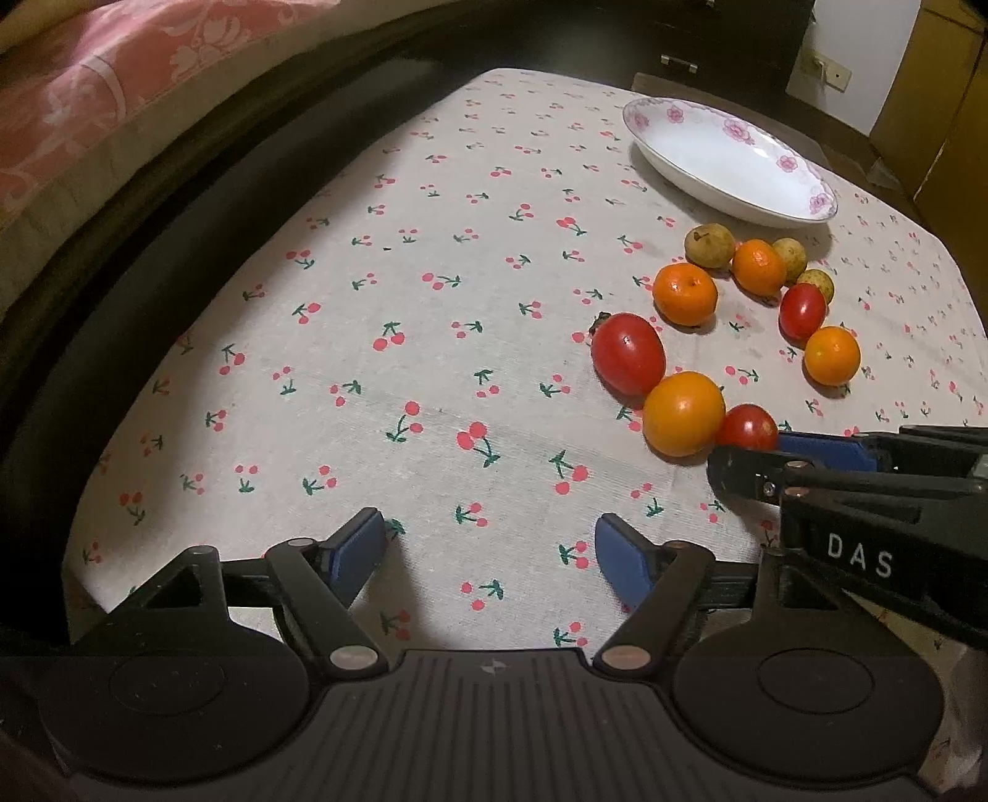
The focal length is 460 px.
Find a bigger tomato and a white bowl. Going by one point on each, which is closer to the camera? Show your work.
Bigger tomato: at (625, 346), depth ≈ 18.5 cm
White bowl: at (732, 165), depth ≈ 31.5 cm
Comparison: 18.5 < 31.5
Closer to the camera: bigger tomato
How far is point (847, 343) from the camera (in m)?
0.188
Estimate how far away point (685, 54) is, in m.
0.784
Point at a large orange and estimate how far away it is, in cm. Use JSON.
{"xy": [756, 266], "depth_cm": 22.2}
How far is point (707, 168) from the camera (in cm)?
30.6
